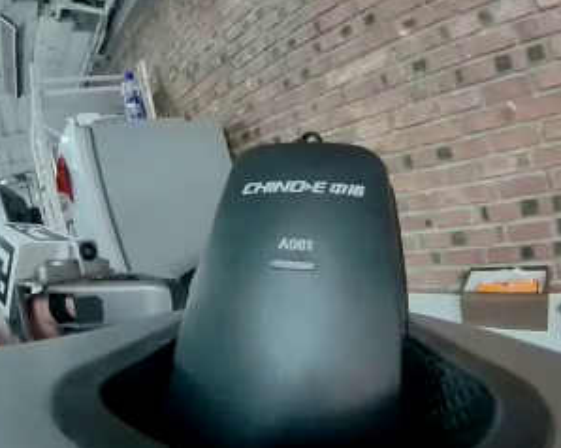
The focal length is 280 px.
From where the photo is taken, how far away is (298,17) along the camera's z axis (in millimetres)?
777

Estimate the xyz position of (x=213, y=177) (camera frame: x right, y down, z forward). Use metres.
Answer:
(-0.254, -0.171, 1.050)

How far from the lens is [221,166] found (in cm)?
107.7

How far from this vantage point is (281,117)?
969 millimetres

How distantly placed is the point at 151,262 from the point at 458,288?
3.045ft

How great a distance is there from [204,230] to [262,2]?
85.9 cm

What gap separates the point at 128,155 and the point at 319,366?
3.050 ft

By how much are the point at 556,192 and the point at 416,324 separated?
0.727 m

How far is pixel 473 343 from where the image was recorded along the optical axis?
0.234ft

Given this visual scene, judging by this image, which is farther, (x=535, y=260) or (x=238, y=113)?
(x=238, y=113)

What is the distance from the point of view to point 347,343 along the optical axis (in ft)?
0.259

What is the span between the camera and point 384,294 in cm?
8.6

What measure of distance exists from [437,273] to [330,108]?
606 millimetres

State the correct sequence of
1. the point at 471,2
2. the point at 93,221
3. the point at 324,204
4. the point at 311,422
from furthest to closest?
1. the point at 93,221
2. the point at 471,2
3. the point at 324,204
4. the point at 311,422

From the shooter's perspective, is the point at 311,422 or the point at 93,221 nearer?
the point at 311,422

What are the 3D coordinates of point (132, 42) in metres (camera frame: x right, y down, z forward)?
(-1.037, -1.194, 1.583)

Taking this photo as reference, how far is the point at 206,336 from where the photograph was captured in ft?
0.284

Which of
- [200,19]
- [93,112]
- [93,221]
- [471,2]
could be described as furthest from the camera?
[93,112]

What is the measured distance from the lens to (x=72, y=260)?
8.96 inches

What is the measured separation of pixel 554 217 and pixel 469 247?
234 mm

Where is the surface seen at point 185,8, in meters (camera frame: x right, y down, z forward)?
(-0.493, -1.039, 1.126)

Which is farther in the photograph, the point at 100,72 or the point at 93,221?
the point at 100,72

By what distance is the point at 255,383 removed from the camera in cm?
7.7
